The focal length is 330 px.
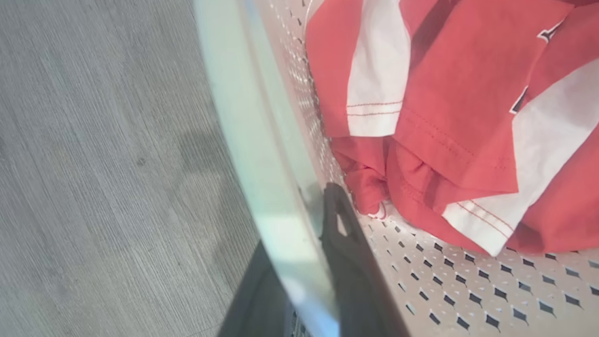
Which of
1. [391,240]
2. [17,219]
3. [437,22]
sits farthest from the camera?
[17,219]

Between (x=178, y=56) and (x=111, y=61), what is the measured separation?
0.251ft

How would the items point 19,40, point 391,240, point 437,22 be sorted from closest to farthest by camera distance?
point 437,22 → point 391,240 → point 19,40

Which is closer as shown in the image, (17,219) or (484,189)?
(484,189)

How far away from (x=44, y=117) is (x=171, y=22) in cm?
18.8

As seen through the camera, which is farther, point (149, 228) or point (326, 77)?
point (149, 228)

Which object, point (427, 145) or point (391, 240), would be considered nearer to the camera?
point (427, 145)

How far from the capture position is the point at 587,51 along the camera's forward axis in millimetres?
122

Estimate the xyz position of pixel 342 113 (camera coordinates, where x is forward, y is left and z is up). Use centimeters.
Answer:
(17.4, -2.3, 2.9)

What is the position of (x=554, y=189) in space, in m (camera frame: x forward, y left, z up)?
(0.158, -0.128, -0.011)

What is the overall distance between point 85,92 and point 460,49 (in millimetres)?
409

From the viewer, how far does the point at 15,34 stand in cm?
38.3

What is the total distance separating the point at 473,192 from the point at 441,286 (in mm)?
50

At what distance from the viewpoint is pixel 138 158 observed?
40.7 cm

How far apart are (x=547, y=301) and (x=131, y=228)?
1.386ft

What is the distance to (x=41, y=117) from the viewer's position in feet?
1.31

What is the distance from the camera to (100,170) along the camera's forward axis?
1.347ft

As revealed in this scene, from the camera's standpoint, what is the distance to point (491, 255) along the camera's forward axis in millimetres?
170

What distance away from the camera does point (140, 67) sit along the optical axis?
389mm

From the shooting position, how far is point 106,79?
0.39 meters

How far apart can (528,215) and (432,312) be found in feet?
0.24

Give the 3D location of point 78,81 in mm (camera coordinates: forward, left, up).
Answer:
(392, 256, 101)

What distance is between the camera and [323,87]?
0.577ft
